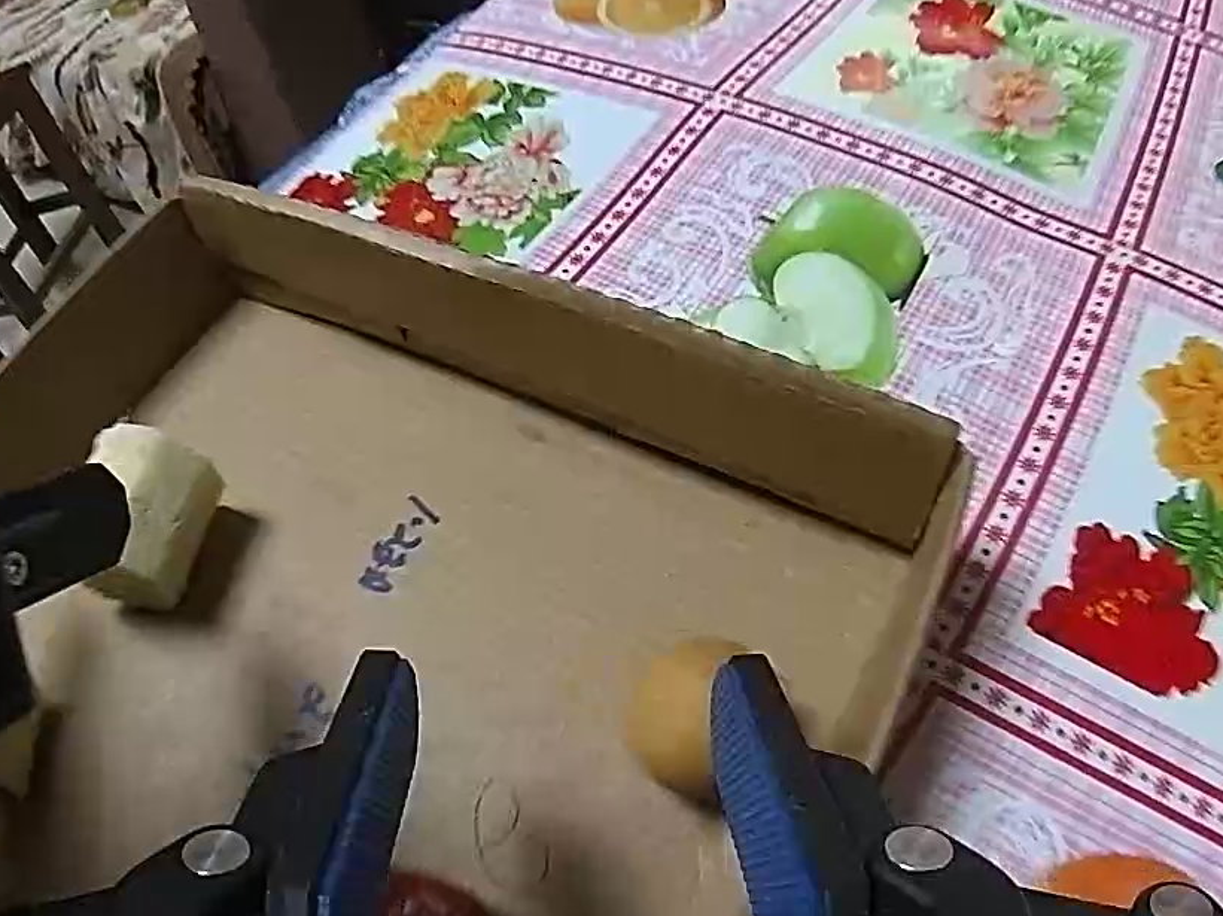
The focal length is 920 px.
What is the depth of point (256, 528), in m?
0.20
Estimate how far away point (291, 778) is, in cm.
8.9
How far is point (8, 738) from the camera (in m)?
0.16
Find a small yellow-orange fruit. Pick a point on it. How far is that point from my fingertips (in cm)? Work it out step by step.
Where the fingertips would meet: at (564, 695), depth: about 12.9 cm
Small yellow-orange fruit: at (683, 714), depth: about 13.9 cm
Forward = object depth - fingertip depth = 13.9 - 12.9 = 1.0 cm
Right of the fingertips: about 1.9 cm
Down from the fingertips: about 0.6 cm
Distance = sqrt(forward^2 + right^2 + down^2) = sqrt(1.0^2 + 1.9^2 + 0.6^2) = 2.2 cm
